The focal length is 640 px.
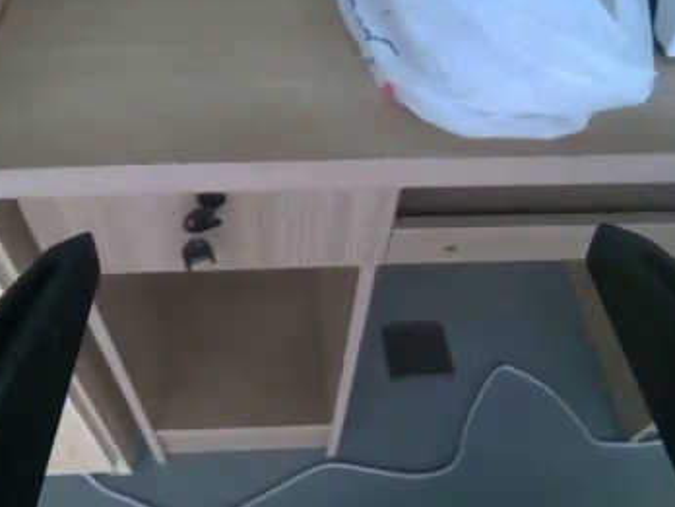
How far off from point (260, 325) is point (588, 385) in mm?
605

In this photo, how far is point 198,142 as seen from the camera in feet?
1.52

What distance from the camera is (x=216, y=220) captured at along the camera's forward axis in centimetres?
49.8

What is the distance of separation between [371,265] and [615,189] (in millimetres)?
220

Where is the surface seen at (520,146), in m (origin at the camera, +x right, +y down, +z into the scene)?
(0.131, -0.076, 0.483)

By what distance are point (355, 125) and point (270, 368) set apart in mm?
605

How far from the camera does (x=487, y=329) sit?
124.5 cm

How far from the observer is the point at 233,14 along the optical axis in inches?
22.15

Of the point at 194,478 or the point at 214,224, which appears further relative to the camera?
the point at 194,478

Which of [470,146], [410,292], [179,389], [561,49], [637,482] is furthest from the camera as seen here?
[410,292]

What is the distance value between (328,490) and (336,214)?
66.4cm

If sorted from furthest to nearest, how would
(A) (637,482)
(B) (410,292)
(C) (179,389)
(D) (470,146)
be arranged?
(B) (410,292) > (A) (637,482) > (C) (179,389) > (D) (470,146)

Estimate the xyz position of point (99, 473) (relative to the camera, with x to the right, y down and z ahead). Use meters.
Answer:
(-0.392, 0.362, 1.025)

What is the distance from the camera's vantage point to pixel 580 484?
1.10m

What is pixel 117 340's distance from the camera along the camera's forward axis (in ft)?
2.37

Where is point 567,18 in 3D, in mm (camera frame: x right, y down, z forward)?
(144, -147, 428)

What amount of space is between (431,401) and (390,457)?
12.9 centimetres

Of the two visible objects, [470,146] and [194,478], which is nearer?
[470,146]

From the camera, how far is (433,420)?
113.1cm

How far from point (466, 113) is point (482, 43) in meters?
0.05

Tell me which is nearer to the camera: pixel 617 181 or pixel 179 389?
pixel 617 181

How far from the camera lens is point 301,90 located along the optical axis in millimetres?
506

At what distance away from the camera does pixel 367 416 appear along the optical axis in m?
1.12
